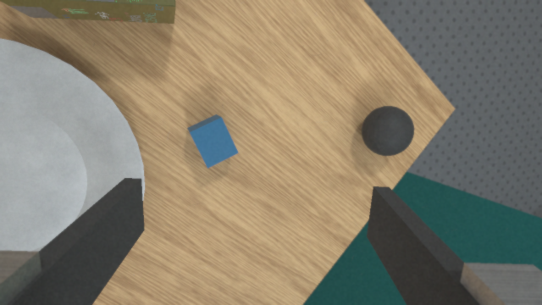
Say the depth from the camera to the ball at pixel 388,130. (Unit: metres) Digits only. 0.348
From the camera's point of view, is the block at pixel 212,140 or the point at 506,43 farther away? point at 506,43
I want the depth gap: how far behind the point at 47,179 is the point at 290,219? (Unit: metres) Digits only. 0.082
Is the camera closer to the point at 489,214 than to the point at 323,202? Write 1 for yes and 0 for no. 0
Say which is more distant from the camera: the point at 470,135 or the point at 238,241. point at 470,135
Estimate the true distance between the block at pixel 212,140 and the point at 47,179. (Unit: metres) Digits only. 0.154
